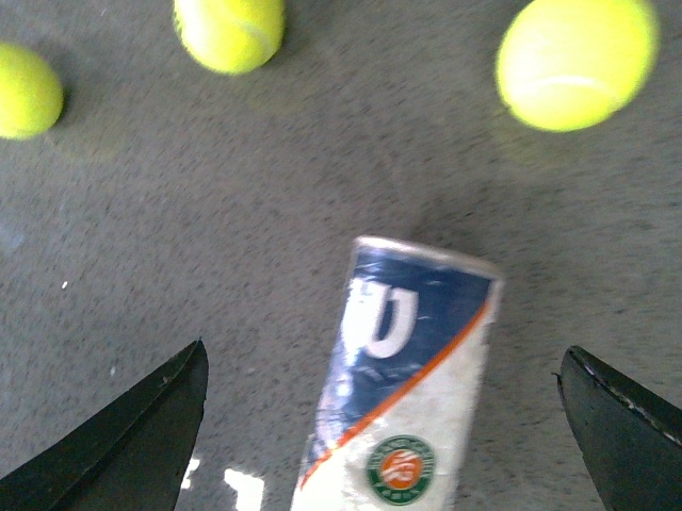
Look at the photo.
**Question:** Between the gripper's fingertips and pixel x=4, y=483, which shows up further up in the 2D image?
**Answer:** the gripper's fingertips

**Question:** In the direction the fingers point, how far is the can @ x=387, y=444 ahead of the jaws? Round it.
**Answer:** 3 cm

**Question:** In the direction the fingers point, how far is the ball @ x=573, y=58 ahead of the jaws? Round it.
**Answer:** 13 cm

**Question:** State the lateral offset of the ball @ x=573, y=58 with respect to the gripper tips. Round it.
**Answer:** right: 9 cm

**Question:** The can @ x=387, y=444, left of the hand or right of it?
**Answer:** right

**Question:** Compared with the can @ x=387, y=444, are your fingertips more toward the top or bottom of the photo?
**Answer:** top

